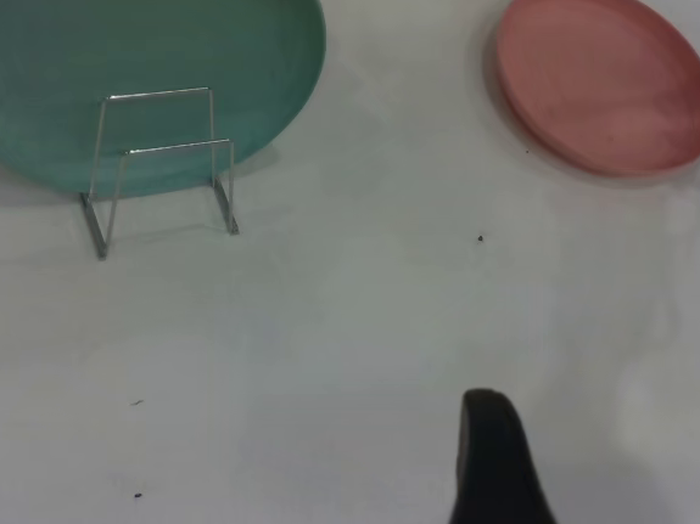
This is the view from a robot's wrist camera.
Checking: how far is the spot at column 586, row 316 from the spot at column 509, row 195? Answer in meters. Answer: 0.107 meters
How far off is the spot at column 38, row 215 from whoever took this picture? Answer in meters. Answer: 0.462 meters
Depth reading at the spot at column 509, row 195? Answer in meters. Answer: 0.566 meters
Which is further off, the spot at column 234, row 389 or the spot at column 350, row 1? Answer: the spot at column 350, row 1
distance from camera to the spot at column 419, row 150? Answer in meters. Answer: 0.564 meters
